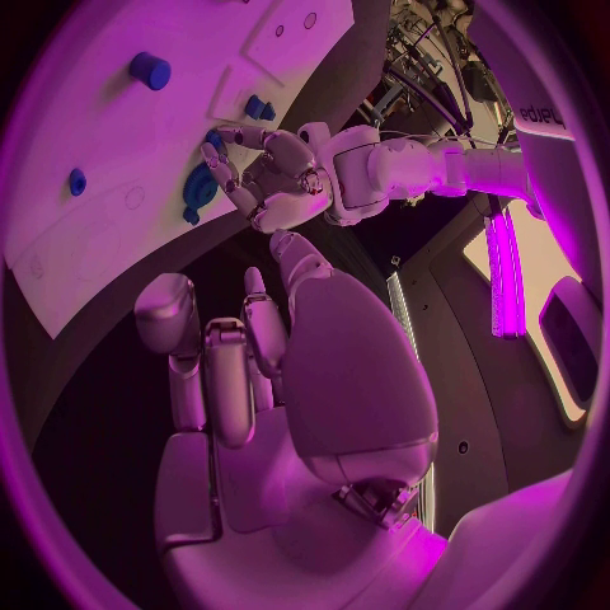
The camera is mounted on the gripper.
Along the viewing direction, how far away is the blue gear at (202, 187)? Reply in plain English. The range from the camera to the blue gear at (202, 187) is 18.9 cm.
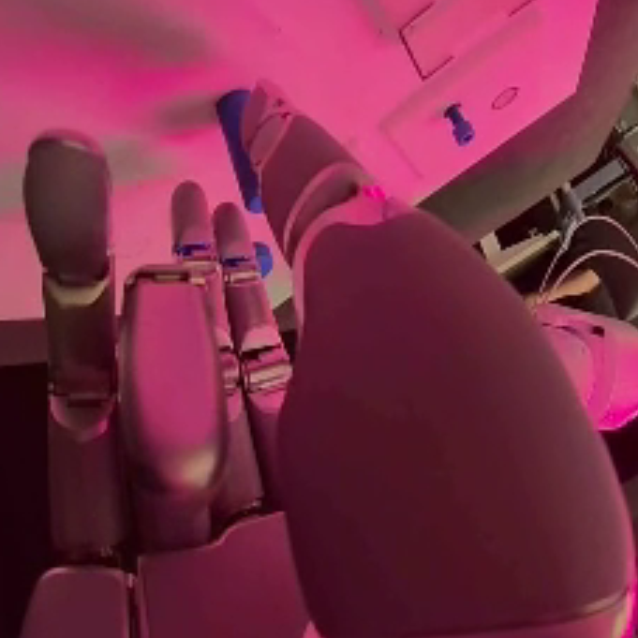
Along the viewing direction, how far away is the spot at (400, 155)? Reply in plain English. The range from the camera to the spot at (400, 155) is 25.3 cm.
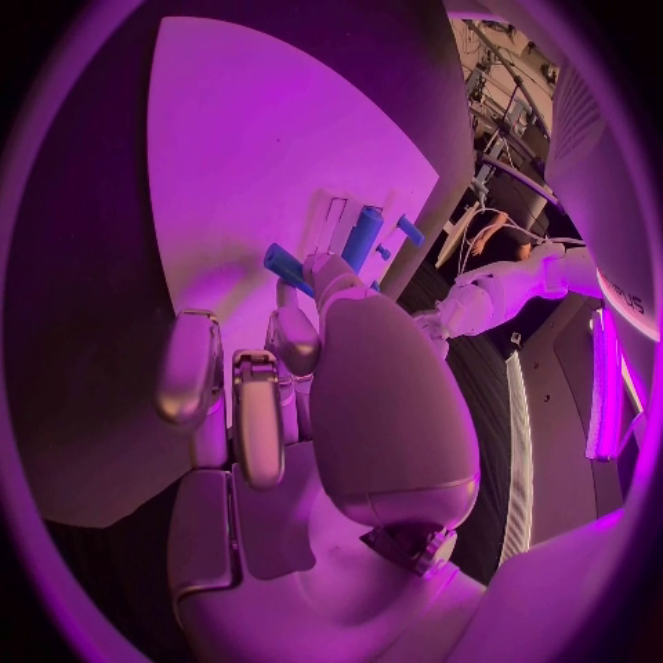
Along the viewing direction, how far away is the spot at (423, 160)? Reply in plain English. The range from the camera to the spot at (423, 160) is 19.3 cm.
